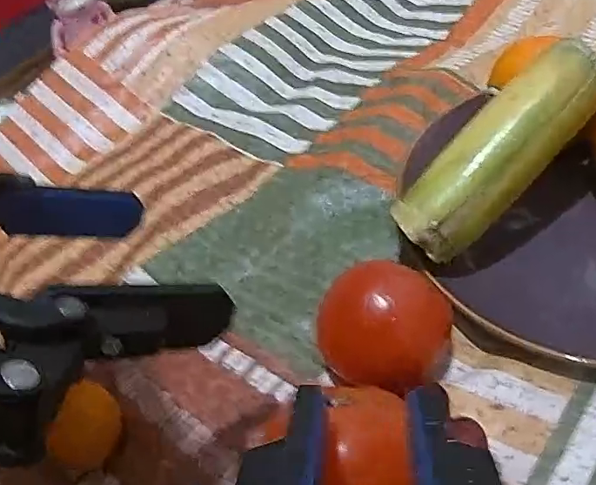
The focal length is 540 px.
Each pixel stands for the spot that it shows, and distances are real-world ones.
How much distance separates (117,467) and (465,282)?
15.1 cm

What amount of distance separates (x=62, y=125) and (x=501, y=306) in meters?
0.320

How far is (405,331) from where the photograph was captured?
0.535ft

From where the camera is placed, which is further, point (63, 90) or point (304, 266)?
point (63, 90)

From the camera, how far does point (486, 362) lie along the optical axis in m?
0.182

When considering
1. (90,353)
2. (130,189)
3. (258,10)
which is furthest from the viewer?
(258,10)

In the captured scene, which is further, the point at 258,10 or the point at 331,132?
the point at 258,10

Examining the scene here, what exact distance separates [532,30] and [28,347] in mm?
402

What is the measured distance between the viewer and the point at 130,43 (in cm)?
37.7

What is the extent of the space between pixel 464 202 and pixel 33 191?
0.155 m

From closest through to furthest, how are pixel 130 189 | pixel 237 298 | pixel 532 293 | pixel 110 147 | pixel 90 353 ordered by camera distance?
pixel 90 353 → pixel 532 293 → pixel 237 298 → pixel 130 189 → pixel 110 147

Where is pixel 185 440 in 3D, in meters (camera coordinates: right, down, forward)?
(-0.041, 0.069, 0.180)

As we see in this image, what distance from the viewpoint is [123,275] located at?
252 mm

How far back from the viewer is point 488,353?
0.184 metres

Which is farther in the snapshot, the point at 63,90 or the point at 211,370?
the point at 63,90

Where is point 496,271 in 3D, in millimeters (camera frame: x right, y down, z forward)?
(81, 11, 209)

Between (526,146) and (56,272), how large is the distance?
233 millimetres

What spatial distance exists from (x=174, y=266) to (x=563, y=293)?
0.174 metres

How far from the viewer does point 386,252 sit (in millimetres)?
231

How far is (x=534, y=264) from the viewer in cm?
20.7

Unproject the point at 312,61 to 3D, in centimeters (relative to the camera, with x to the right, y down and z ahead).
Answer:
(0.9, -13.6, 38.9)

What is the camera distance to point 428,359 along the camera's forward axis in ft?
0.546

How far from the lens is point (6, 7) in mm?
871
